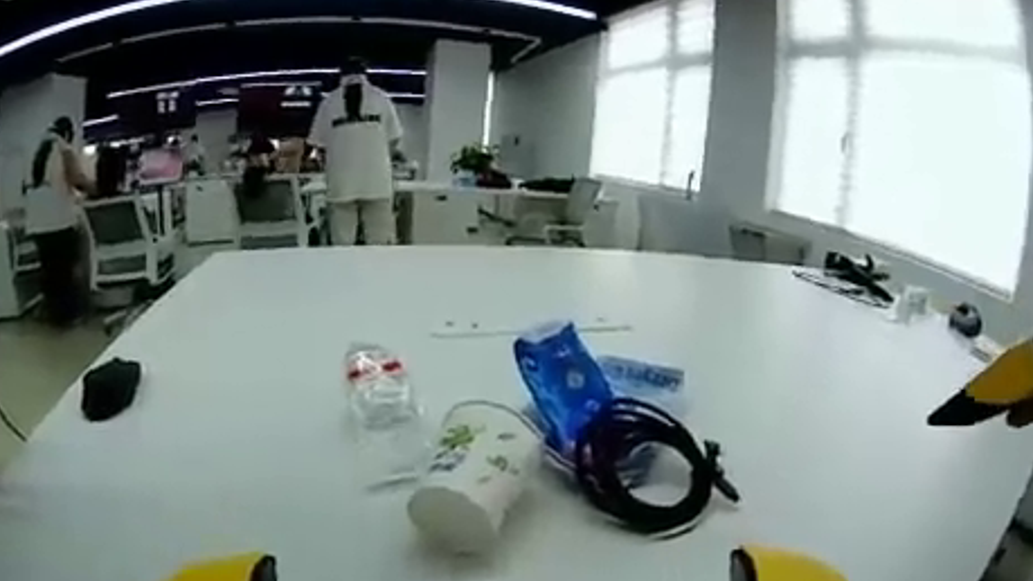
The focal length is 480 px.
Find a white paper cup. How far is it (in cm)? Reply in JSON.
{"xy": [484, 449], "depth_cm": 27.6}
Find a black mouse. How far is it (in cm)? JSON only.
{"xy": [111, 386], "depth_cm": 34.8}
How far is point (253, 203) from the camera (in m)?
2.30
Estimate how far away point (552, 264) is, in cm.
104.7
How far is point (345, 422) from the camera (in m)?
0.39
